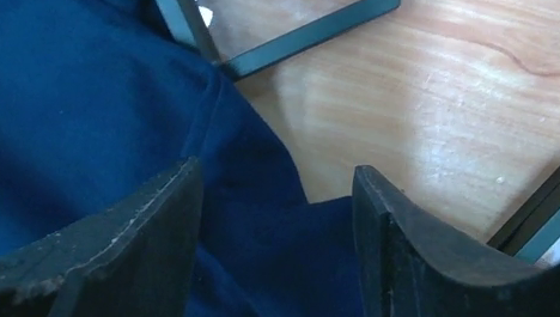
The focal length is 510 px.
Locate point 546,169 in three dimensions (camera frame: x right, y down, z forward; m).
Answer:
(0.090, 0.004, 0.171)

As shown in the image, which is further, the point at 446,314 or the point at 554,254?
the point at 554,254

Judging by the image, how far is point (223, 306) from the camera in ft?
0.57

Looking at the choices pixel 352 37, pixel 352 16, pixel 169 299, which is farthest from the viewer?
pixel 352 37

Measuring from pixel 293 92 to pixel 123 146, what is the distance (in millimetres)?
60

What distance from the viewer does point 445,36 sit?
166mm

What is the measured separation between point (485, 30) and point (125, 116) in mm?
123

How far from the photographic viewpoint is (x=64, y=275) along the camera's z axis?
7.0 centimetres

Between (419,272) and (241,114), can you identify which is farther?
(241,114)

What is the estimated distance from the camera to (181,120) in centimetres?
16.9

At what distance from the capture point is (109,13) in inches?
6.50

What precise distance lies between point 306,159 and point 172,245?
0.249 feet

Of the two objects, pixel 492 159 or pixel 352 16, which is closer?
pixel 352 16

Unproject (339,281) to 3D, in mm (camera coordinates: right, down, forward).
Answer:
(19, 38, 164)

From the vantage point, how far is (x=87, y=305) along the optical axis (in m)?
0.07

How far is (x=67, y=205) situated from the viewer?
0.18 metres

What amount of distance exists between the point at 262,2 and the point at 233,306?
102 millimetres

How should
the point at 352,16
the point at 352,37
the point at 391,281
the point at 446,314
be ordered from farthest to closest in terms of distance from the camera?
the point at 352,37 > the point at 352,16 > the point at 391,281 > the point at 446,314

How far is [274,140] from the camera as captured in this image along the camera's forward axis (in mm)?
166

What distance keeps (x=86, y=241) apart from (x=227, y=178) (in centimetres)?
8.0

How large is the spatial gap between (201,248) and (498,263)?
0.369ft

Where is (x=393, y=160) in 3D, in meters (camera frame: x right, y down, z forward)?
(0.039, 0.001, 0.177)

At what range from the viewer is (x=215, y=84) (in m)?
0.16
